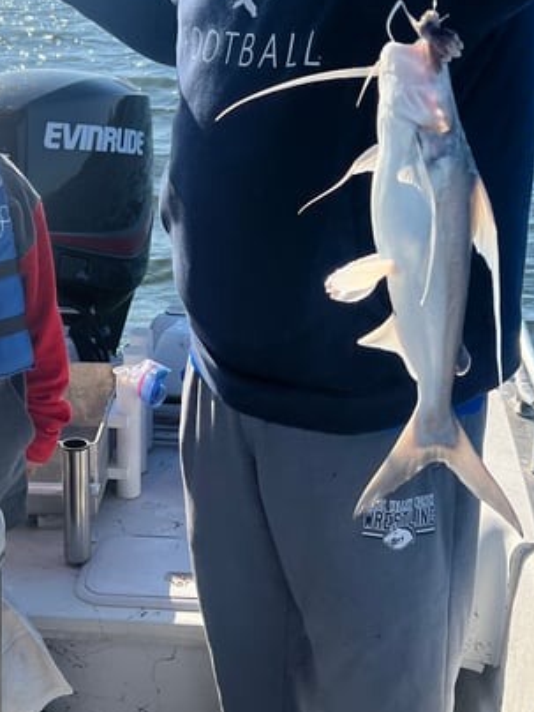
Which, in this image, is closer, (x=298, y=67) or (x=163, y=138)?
(x=298, y=67)

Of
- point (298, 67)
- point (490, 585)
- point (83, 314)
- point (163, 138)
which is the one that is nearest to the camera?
point (298, 67)

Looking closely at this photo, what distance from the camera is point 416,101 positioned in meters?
1.49

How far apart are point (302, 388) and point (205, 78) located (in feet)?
1.75

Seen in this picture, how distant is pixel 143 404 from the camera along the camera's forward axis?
351cm

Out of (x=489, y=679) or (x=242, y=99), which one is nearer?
(x=242, y=99)

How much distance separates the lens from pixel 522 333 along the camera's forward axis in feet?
8.77

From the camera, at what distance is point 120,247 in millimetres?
4168

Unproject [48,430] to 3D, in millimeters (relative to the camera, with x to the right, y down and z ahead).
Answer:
(-492, 169, 2991)

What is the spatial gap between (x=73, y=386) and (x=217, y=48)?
1370 millimetres

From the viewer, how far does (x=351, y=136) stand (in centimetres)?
207

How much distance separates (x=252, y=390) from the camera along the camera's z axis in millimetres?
2275

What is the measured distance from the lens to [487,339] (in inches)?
86.6

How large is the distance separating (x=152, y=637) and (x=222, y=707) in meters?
0.26

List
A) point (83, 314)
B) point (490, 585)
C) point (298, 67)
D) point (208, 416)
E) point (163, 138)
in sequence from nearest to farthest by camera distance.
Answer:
1. point (298, 67)
2. point (208, 416)
3. point (490, 585)
4. point (83, 314)
5. point (163, 138)

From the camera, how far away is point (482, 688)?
2.95 metres

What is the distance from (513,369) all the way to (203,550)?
71 centimetres

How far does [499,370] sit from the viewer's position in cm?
215

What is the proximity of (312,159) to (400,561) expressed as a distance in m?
0.67

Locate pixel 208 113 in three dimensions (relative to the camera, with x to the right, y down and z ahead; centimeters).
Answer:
(-10, -40, 219)

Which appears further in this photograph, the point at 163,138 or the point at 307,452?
the point at 163,138

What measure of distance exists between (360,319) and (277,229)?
0.20m

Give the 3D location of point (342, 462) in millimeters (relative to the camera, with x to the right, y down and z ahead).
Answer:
(124, 176, 2220)
